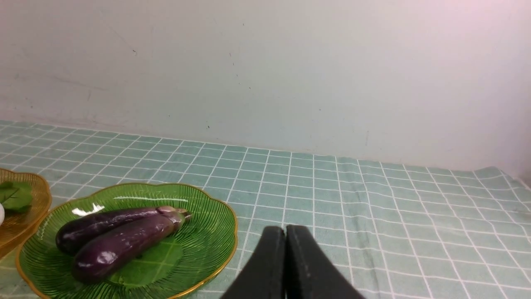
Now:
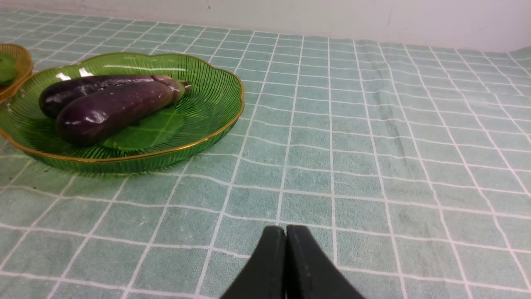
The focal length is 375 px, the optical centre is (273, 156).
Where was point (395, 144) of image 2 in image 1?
[370, 277]
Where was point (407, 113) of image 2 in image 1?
[382, 241]
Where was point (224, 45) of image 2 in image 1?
[220, 163]
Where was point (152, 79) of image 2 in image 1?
[156, 211]
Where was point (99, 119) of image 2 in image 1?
[109, 260]
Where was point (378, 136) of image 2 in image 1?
[356, 267]
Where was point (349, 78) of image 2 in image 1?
[331, 200]
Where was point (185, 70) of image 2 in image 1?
[185, 201]
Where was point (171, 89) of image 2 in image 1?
[173, 221]
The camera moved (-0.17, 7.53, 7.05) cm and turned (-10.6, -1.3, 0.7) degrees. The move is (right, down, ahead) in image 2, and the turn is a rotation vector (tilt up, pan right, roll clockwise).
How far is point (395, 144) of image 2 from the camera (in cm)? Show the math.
In image 1: (370, 277)
Lens distortion: small
Corrected for the turn = (370, 277) rotated by (10.6, 1.3, -0.7) degrees = (376, 203)
Parallax in y = 203 − 144 = 59 px
Pixels from centre = 203 − 156 = 47 px
Depth = (focal length × move down − pixels from centre × move ahead) ÷ parallax = (375 × 7.53 − 47 × 7.05) ÷ 59 = (2823.75 − 331.35) ÷ 59 = 2492.4 ÷ 59 = 42.2 cm
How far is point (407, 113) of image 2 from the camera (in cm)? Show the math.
In image 1: (382, 241)
Lens distortion: small
Corrected for the turn = (382, 241) rotated by (10.6, 1.3, -0.7) degrees = (389, 169)
Parallax in y = 169 − 113 = 56 px
Pixels from centre = 169 − 156 = 13 px
Depth = (focal length × move down − pixels from centre × move ahead) ÷ parallax = (375 × 7.53 − 13 × 7.05) ÷ 56 = (2823.75 − 91.65) ÷ 56 = 2732.1 ÷ 56 = 48.8 cm
